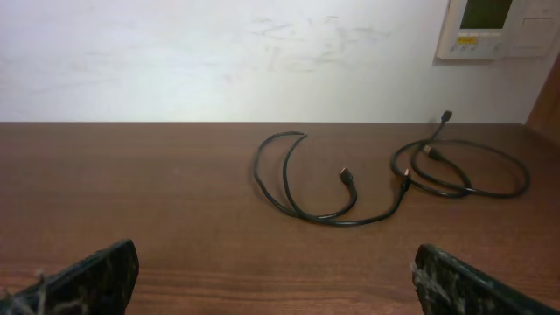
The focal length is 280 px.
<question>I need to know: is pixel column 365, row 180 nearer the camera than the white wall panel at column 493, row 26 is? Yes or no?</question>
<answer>Yes</answer>
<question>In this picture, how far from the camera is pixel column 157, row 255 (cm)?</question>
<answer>About 31.1cm from the camera.</answer>
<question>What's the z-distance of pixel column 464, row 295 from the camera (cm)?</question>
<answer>Its depth is about 7.1cm.</answer>
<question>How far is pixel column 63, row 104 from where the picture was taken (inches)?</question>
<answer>Around 24.1in.</answer>
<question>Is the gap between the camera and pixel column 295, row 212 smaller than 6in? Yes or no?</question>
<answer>No</answer>
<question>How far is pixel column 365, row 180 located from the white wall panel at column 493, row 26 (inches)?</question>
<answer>I'd say 15.5in.</answer>
